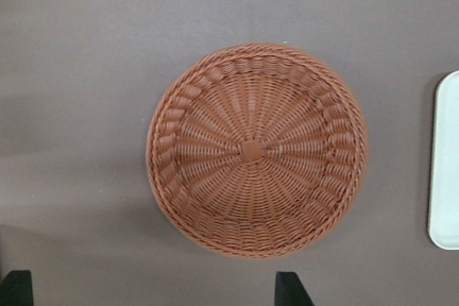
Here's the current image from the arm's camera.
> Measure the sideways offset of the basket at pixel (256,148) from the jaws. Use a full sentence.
The lateral offset of the basket at pixel (256,148) from the gripper fingertips is 11.3 cm right.
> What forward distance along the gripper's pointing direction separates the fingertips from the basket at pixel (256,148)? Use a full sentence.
Ignoring sideways offset, the basket at pixel (256,148) is ahead of the fingertips along the tool axis by 42.7 cm.
